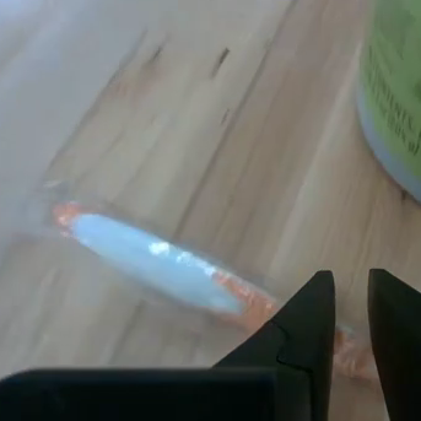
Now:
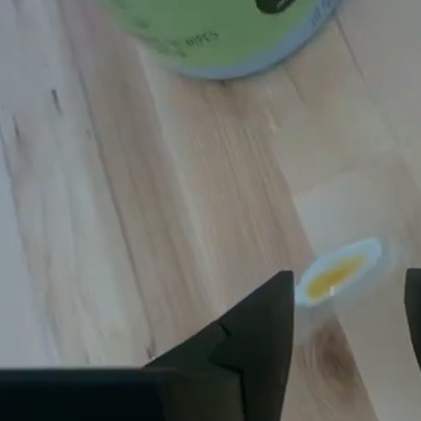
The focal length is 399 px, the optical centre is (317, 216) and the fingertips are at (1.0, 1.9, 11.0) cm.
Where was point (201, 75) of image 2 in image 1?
[391, 171]
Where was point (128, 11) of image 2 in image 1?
out of view
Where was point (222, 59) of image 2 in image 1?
out of view
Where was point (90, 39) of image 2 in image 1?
[305, 39]
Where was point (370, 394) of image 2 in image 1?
out of view
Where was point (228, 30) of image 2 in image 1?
out of view
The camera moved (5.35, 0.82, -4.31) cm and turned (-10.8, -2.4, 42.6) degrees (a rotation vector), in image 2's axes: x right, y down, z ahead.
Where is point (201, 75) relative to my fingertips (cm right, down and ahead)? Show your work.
In image 1: (391, 171)
Lens distortion: small
Corrected for the turn = (391, 171) rotated by (10.8, 2.4, -42.6) degrees = (330, 51)
Shift in x = 330 - 201 = 129 px
Pixels from centre = 330 - 317 = 13 px
Depth = (focal length * move right - pixels from centre * move ahead) / shift = (399 * 5.35 - 13 * (-4.31)) / 129 = (2134.65 - (-56.03)) / 129 = 2190.68 / 129 = 17.0 cm
Right of the camera = (x - centre x) * depth / focal length = (201 - 317) * 17.0 / 399 = -4.9 cm
Down from the camera = (y - centre y) * depth / focal length = (75 - 216) * 17.0 / 399 = -6.0 cm
From the fingertips = (right, down, depth) - fingertips = (-4.9, -6.0, 17.0) - (1.0, 1.9, 11.0) = (-5.9, -7.9, 6.0) cm
Between the fingers? no
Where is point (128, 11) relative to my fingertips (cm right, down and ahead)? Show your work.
In image 1: out of view, so can't triangulate
Depth by eye ~ 12.3 cm
Right of the camera = (x - centre x) * depth / focal length = (128 - 317) * 12.3 / 399 = -5.8 cm
Down from the camera = (y - centre y) * depth / focal length = (11 - 216) * 12.3 / 399 = -6.3 cm
From the fingertips = (right, down, depth) - fingertips = (-5.8, -6.3, 12.3) - (1.0, 1.9, 11.0) = (-6.8, -8.2, 1.3) cm
Between the fingers? no
